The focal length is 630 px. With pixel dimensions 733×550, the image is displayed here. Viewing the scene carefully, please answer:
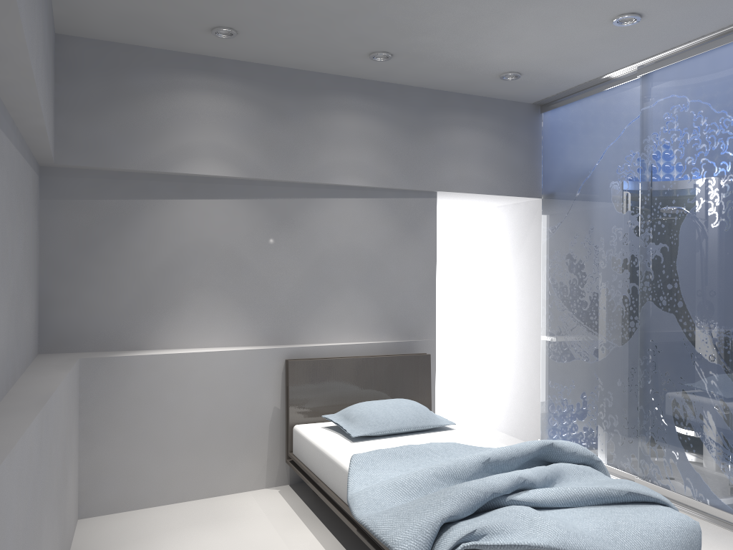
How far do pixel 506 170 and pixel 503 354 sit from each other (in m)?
1.64

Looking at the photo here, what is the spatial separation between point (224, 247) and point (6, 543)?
264 centimetres

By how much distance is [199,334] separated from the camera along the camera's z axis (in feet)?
13.3

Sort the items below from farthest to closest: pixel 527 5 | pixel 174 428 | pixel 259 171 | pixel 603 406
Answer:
1. pixel 603 406
2. pixel 259 171
3. pixel 174 428
4. pixel 527 5

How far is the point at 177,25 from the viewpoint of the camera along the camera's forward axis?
3.52 metres

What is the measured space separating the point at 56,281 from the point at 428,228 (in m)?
2.51

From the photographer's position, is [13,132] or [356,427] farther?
[356,427]

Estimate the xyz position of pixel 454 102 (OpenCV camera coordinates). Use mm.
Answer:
(662, -1290, 4757)

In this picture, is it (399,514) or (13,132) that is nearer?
(399,514)

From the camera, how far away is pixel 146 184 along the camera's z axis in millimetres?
3939

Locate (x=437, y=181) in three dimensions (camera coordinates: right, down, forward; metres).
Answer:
(0.53, -0.69, 4.69)

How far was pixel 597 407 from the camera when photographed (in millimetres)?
4485

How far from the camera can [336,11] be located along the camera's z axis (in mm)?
3312

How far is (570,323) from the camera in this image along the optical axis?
475cm

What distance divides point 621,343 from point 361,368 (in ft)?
5.79

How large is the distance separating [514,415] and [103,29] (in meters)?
4.19

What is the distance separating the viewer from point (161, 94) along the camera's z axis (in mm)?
3883

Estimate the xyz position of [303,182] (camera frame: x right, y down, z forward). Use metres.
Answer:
(-0.43, -0.63, 4.32)

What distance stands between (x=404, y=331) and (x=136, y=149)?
2188mm

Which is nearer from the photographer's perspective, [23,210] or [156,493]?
[23,210]

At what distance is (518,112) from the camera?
16.4 ft

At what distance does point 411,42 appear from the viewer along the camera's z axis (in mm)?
3752

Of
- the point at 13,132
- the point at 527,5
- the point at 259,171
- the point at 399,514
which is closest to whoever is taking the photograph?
the point at 399,514
